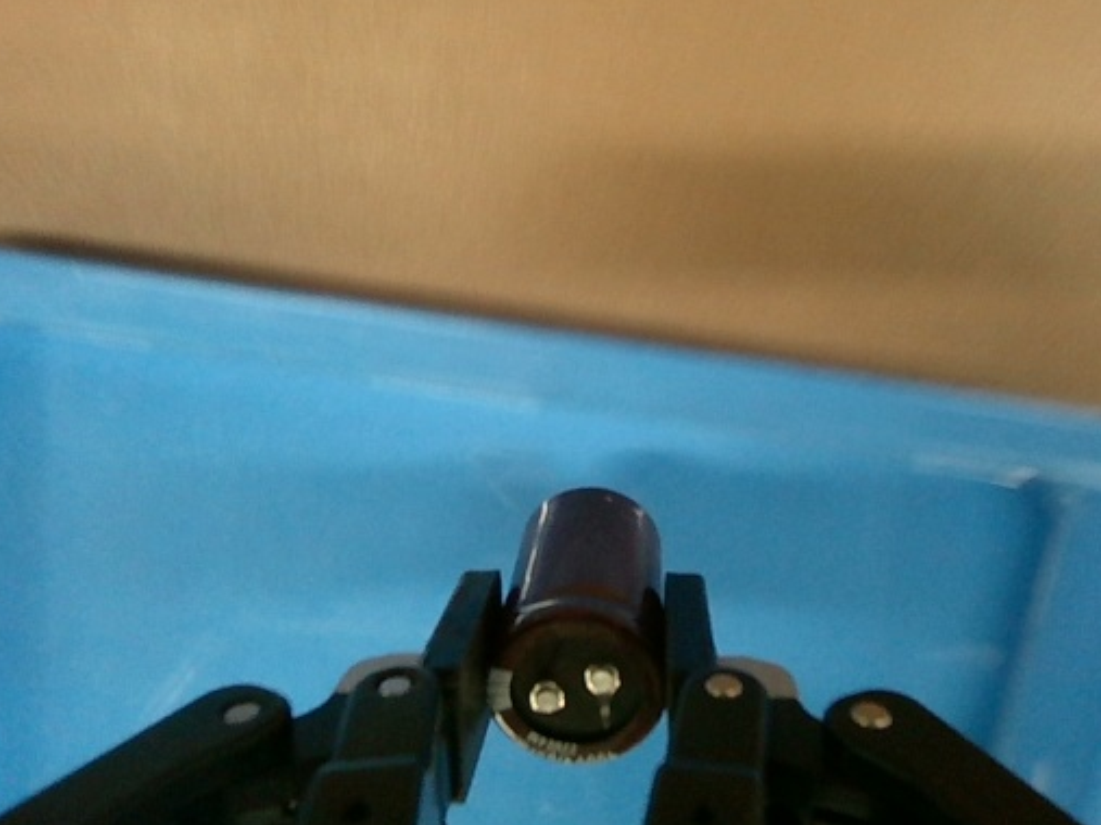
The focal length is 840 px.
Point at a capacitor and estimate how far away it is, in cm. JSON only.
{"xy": [583, 641], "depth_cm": 12.8}
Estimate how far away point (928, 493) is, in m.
0.211
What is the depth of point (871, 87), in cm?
19.2
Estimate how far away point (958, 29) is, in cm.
18.9
